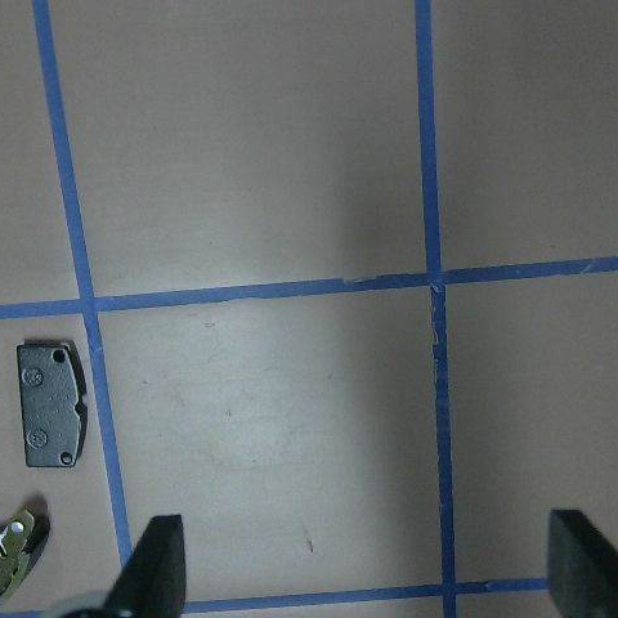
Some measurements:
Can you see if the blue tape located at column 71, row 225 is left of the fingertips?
Yes
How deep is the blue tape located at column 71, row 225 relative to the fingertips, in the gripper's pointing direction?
0.253 m
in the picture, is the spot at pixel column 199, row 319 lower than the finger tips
No
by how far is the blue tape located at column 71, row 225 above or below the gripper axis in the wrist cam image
0.087 m up
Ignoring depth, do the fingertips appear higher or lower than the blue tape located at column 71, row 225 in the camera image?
Lower
